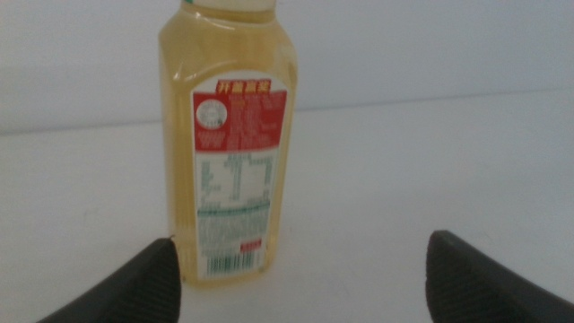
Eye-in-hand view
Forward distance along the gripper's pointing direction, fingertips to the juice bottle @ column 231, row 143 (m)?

The along-axis distance from the fingertips to the juice bottle @ column 231, row 143 works out to 0.073 meters.

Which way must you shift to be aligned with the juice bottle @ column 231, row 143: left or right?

To line up with the juice bottle @ column 231, row 143, the gripper must shift left.

